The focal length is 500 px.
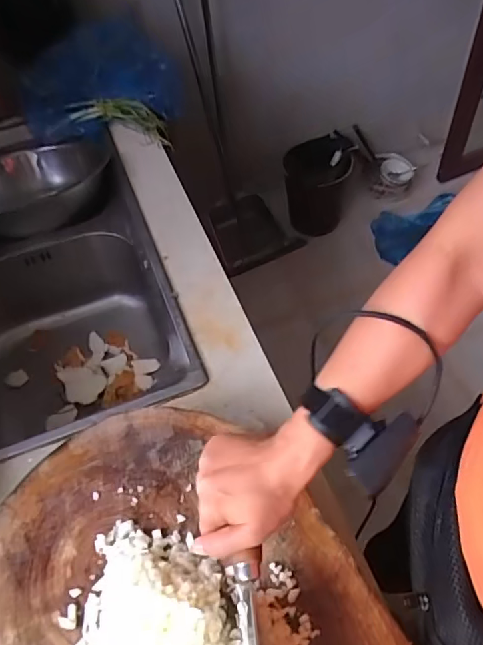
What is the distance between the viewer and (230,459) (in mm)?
407

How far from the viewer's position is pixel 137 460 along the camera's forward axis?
0.551m

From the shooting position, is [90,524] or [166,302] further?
[166,302]

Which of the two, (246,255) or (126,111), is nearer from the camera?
(126,111)

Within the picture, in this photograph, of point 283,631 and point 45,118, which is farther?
point 45,118

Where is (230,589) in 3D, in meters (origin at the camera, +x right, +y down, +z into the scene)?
(-0.011, 0.253, 0.461)

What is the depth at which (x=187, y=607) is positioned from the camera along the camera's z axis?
415 mm

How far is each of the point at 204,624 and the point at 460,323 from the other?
1.116 feet

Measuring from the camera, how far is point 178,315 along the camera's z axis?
2.557 ft

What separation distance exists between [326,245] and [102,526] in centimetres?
156.0

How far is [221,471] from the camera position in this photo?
399 millimetres

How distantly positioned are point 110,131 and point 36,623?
0.918 metres

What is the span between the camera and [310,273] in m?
1.912

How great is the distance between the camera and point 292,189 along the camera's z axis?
1.689 m

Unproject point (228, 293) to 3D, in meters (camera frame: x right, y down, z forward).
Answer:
(-0.020, -0.045, 0.812)

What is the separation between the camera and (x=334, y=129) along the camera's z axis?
191.6 centimetres

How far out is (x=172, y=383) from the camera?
0.715 m

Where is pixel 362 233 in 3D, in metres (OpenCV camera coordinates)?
(0.468, -0.341, 1.916)

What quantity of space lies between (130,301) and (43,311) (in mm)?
164

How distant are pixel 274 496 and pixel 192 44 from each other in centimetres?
129.9

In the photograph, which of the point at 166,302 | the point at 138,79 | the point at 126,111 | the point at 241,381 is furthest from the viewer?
the point at 138,79

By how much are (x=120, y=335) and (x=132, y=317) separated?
4.4 cm

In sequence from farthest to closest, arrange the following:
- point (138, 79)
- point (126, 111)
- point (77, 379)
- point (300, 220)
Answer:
point (300, 220)
point (138, 79)
point (126, 111)
point (77, 379)
